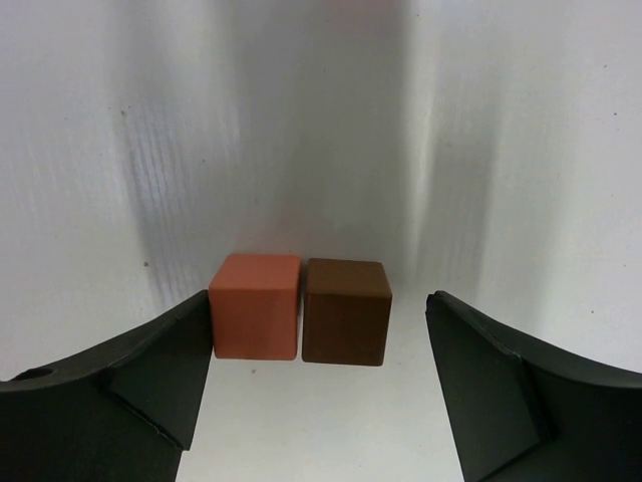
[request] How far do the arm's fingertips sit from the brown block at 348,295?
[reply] The brown block at 348,295 is 0.020 metres away.
